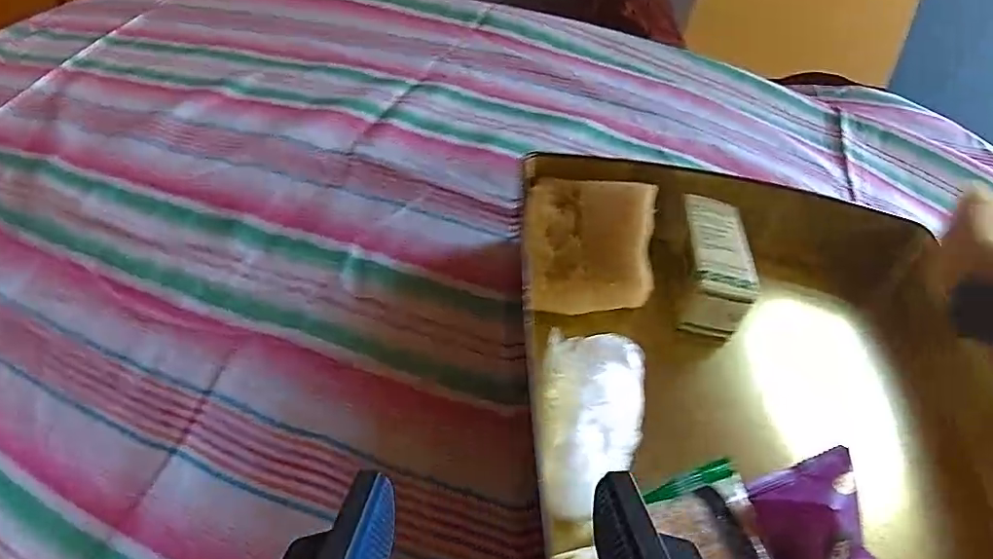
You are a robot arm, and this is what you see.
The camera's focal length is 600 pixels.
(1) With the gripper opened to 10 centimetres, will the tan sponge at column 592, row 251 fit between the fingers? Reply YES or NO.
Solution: YES.
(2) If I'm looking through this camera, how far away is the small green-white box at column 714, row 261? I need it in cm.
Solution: Roughly 26.5 centimetres.
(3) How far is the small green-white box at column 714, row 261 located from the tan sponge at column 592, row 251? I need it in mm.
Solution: Roughly 59 millimetres.
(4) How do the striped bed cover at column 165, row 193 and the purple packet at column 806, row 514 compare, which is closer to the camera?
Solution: The purple packet.
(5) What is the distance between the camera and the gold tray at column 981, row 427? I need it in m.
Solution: Roughly 0.252 metres.
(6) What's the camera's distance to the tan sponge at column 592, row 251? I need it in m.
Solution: Roughly 0.264 metres.
